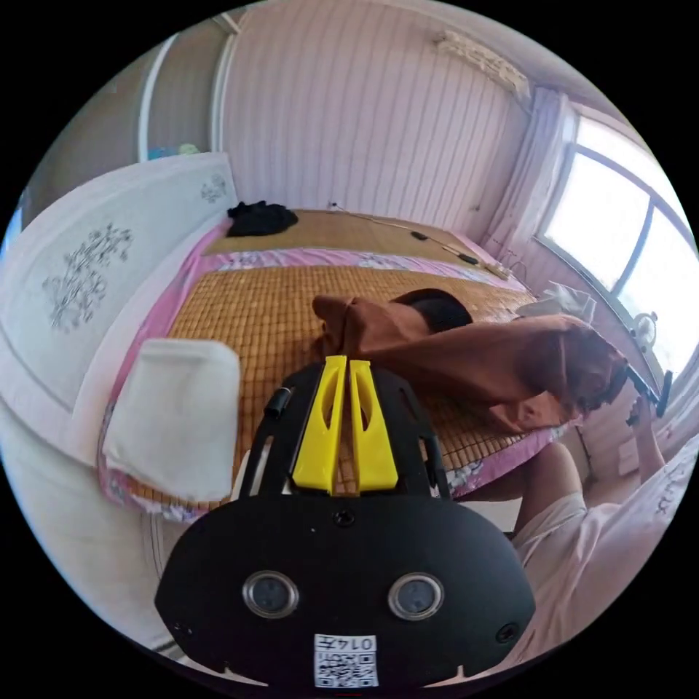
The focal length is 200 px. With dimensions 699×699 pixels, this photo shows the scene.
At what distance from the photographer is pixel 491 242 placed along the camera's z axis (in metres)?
1.822

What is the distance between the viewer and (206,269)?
67.4 cm

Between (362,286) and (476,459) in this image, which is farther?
(362,286)

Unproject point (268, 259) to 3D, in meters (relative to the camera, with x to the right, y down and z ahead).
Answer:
(-0.367, -0.422, 0.781)

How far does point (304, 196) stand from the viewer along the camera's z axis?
1.384 m

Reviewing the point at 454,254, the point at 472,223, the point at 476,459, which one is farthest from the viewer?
the point at 472,223

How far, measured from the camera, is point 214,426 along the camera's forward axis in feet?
0.897

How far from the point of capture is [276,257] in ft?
2.636

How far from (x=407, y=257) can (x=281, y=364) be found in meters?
0.937

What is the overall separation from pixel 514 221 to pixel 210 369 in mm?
2740

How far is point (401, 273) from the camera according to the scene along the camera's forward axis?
88.7 cm

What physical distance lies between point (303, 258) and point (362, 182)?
1.234 m

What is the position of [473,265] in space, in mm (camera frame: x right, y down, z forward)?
(866, -660, 1233)

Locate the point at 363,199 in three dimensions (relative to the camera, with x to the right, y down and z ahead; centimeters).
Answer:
(9.3, -139.8, 148.9)

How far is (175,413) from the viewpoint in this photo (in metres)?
0.243

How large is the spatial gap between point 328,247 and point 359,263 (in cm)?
21.9

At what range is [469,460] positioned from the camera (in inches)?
14.65

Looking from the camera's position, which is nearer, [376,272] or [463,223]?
[376,272]

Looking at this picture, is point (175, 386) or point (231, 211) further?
point (231, 211)

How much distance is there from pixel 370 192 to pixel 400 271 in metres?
1.182

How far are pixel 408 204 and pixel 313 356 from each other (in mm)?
1914

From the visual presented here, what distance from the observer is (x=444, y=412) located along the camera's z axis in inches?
17.22

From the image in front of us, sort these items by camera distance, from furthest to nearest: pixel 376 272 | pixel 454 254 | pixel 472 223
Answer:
pixel 472 223 > pixel 454 254 > pixel 376 272
